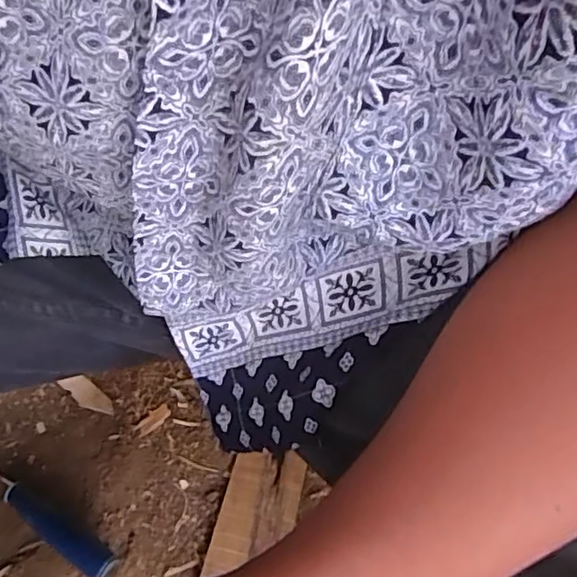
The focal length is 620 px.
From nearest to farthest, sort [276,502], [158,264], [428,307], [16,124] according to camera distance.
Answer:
[16,124] < [158,264] < [428,307] < [276,502]

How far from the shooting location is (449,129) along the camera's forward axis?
20.4 cm

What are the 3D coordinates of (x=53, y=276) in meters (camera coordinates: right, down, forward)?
(-0.136, -0.006, 0.332)

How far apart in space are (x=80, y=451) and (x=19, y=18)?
396 mm

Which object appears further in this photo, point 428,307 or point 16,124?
point 428,307

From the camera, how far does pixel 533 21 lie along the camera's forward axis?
0.507 feet

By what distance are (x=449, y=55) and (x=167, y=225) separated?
11.4 cm

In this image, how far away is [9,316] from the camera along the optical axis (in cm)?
33.6

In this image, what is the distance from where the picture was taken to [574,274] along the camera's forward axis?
0.225 meters

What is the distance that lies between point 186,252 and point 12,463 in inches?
13.28

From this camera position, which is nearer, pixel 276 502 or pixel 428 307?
pixel 428 307

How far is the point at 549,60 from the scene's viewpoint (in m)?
0.158

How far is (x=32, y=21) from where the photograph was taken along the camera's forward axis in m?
0.182

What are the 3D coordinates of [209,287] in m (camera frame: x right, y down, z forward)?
(-0.037, 0.000, 0.266)

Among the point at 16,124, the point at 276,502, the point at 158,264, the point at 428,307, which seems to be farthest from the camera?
the point at 276,502

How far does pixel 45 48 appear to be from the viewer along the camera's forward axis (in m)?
0.187

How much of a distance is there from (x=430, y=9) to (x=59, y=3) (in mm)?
104

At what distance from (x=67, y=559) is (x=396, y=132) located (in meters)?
0.385

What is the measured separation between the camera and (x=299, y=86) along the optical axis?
169 millimetres

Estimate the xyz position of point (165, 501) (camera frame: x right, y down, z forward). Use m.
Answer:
(-0.104, 0.174, 0.482)

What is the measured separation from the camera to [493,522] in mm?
214

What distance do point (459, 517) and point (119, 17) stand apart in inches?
7.52
